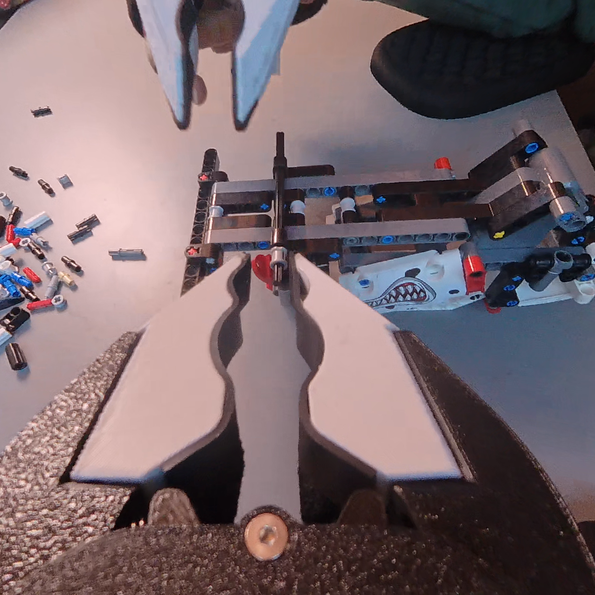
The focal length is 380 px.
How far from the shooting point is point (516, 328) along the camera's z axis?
0.22m

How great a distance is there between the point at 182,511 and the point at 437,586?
3.7 cm

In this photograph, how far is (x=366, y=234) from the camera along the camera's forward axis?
0.17 metres

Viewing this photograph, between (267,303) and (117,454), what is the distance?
0.562ft

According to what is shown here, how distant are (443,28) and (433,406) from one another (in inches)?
15.62

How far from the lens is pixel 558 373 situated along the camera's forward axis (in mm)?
208

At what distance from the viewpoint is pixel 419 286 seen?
18.6 centimetres

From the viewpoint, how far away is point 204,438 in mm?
69

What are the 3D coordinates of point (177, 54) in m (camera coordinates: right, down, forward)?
(-0.049, -0.098, 0.150)

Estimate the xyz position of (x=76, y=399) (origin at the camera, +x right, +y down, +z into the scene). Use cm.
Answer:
(-4.6, 2.1, 7.5)

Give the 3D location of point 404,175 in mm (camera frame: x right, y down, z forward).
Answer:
(51, -59, 188)

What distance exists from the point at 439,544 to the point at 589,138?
14.67 inches

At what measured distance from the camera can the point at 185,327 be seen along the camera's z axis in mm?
96

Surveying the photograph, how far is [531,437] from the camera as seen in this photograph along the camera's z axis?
0.630 ft

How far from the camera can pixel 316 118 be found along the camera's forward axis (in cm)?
32.6

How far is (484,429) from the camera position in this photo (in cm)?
7.4
